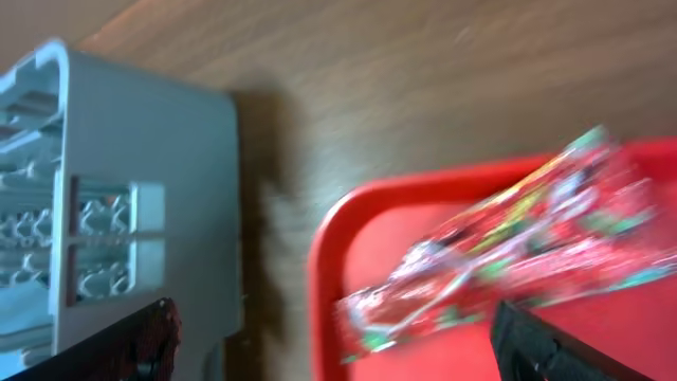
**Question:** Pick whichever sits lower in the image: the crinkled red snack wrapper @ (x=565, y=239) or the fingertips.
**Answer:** the fingertips

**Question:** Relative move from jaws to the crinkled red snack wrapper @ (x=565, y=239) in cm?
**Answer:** 8.7 right, 0.0 up, 3.8 forward

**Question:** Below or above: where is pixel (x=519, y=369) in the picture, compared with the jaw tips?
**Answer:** below

